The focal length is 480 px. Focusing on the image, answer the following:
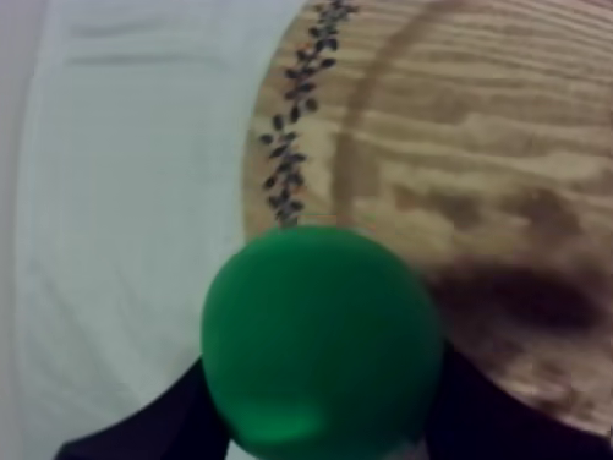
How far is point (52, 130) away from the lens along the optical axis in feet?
1.164

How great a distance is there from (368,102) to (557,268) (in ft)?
0.449

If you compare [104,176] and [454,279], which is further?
[104,176]

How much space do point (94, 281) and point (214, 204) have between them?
0.454 ft

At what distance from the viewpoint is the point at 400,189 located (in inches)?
9.92

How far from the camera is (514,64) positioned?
224mm

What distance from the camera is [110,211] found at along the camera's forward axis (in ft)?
1.134

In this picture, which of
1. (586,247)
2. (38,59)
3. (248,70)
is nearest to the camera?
(586,247)

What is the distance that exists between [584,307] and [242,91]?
0.240 m

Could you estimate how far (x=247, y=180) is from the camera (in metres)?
0.289

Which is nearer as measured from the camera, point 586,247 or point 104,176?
point 586,247

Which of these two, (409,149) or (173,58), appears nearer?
(409,149)

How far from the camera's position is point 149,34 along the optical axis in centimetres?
32.2

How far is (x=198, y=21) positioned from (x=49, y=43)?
0.152 meters

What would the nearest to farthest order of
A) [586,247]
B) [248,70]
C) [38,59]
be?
[586,247] → [248,70] → [38,59]

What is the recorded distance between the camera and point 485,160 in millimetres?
233

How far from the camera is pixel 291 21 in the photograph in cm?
27.6

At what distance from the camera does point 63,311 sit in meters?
0.378

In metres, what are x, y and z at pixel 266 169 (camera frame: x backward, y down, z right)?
(-0.284, -0.036, -0.024)

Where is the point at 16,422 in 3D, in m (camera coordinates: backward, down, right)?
(-0.355, 0.179, -0.273)

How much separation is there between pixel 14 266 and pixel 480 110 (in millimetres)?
386

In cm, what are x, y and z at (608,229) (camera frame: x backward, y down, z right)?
(-20.9, -0.1, 15.6)

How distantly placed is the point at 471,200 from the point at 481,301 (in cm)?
5.4
